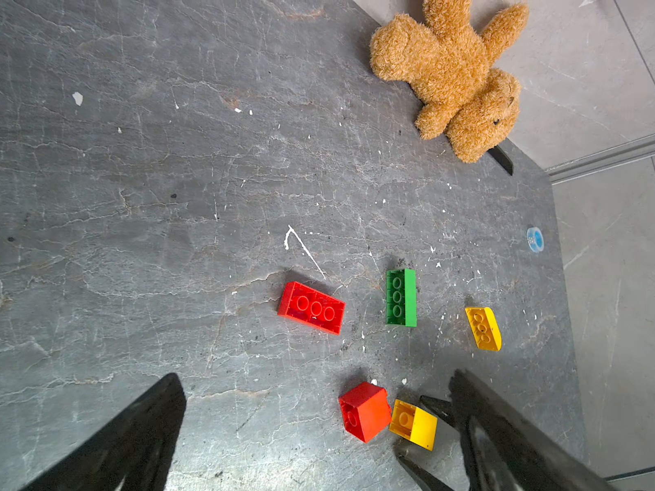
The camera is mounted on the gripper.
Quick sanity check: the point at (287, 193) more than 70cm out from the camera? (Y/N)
N
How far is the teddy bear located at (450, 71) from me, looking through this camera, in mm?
It's 414mm away.
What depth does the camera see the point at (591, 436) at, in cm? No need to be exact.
65cm.
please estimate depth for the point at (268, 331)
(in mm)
I'd say 264mm.
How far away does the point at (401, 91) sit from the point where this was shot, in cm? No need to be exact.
Around 45cm.
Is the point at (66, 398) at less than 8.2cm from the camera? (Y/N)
N
